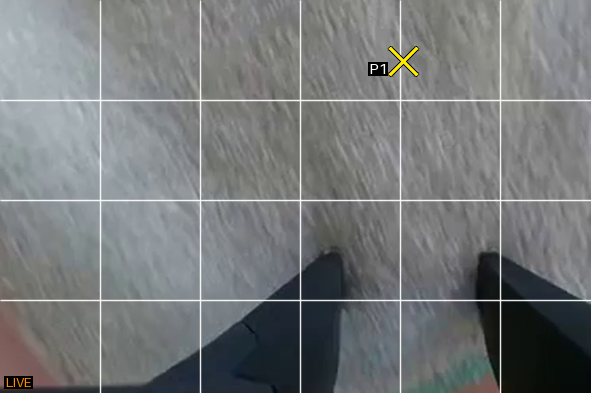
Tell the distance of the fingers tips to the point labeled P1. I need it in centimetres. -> About 4.4 cm.
